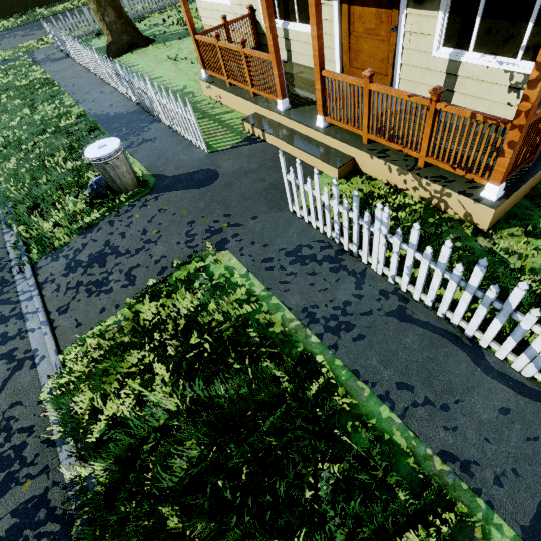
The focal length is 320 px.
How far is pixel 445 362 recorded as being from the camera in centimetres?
328

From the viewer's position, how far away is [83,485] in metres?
3.39

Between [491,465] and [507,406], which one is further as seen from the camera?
[507,406]

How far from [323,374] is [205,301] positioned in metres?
1.94

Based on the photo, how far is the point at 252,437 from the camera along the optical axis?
10.7 ft

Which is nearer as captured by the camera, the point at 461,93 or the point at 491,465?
the point at 491,465

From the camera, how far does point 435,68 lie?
5.40 metres

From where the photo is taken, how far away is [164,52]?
12.2m

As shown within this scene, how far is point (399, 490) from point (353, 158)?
4.72 m

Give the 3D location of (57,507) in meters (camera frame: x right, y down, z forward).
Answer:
(-1.95, 2.18, 3.06)

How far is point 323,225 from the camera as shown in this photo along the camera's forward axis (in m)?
4.69

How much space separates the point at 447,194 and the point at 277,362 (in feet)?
10.6

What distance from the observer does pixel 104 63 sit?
9966 millimetres

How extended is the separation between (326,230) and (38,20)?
3034 cm

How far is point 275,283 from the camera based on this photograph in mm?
4417

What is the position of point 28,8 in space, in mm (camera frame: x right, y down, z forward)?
(-18639, -20319, 26197)

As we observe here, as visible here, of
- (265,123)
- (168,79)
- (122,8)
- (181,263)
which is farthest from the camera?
(122,8)

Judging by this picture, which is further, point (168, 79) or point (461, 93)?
point (168, 79)

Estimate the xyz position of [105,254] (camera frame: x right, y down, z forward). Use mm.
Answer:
(-2760, -264, 5599)

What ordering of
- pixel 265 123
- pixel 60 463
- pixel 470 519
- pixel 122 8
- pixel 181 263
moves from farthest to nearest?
pixel 122 8 → pixel 265 123 → pixel 181 263 → pixel 60 463 → pixel 470 519

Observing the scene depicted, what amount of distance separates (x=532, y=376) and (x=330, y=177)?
4037mm

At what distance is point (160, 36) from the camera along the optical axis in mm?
13775

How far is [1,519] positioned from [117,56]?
14.9m
